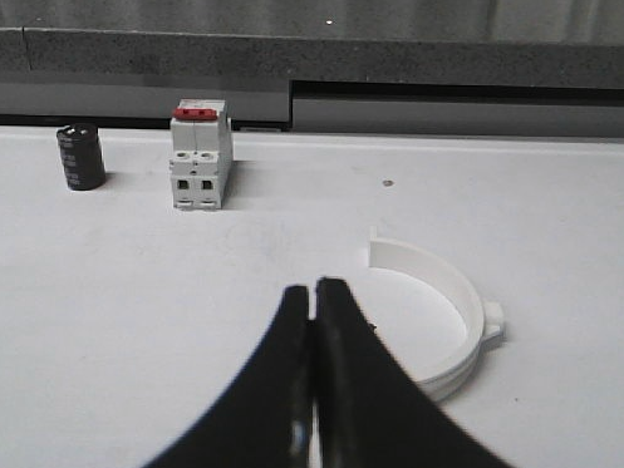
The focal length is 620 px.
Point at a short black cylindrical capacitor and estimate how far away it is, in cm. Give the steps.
Pixel: (80, 149)
Endpoints: (75, 123), (87, 190)
Size in pixels = sqrt((87 - 75)^2 + (190 - 123)^2) = 68 px
Actual size: about 5.3 cm
Distance from the camera = focal length * actual size / size in pixels = 620 * 5.3 / 68 = 48.3 cm
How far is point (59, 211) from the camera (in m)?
0.466
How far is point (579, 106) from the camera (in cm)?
57.5
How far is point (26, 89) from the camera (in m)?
0.574
